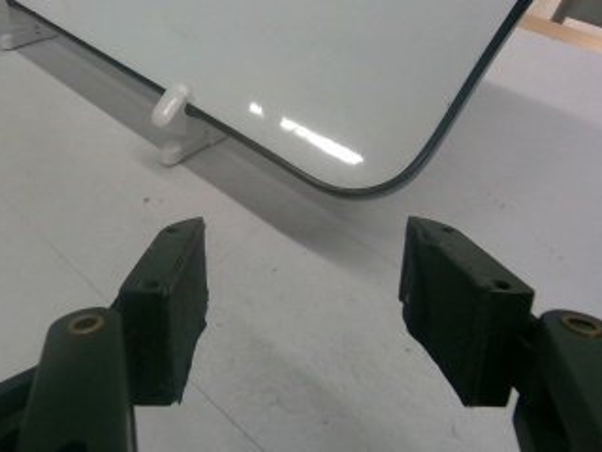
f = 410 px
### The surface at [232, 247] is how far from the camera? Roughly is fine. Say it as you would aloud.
Seven inches.

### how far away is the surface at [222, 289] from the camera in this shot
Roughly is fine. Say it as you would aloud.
Six inches.

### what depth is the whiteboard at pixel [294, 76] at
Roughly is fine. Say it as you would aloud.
Seven inches.

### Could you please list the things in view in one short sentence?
I can see a glossy white panel with a dark edge and rounded corner, white clips or brackets beside it, a pale surface with thin seams, and two dark gripper fingers.

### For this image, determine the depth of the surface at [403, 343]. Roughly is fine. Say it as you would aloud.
Six inches.

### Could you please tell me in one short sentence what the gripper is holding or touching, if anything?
The gripper is open and isn't holding or touching anything.

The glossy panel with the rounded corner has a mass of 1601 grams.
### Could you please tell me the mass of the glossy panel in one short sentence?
The glossy panel has a mass of 1601 grams.

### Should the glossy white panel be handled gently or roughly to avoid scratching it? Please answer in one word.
Gently.

